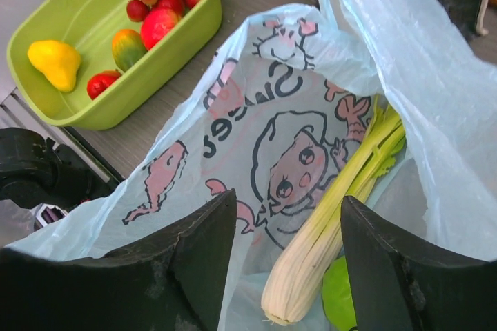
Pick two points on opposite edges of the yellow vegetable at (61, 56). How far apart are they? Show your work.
Physical size ≈ 6.8 cm
Opposite edges: (44, 74), (72, 46)
Apparent size = √((72 − 44)² + (74 − 46)²) = 40 px
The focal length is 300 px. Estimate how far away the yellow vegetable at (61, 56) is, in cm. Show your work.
Distance from the camera = focal length × physical size ÷ apparent size = 300 × 6.8 ÷ 40 = 51.0 cm
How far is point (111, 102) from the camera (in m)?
0.441
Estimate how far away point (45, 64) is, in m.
0.515
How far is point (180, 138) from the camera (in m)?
0.199
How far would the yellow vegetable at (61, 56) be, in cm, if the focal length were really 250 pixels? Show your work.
Distance from the camera = focal length × physical size ÷ apparent size = 250 × 6.8 ÷ 40 = 42.5 cm
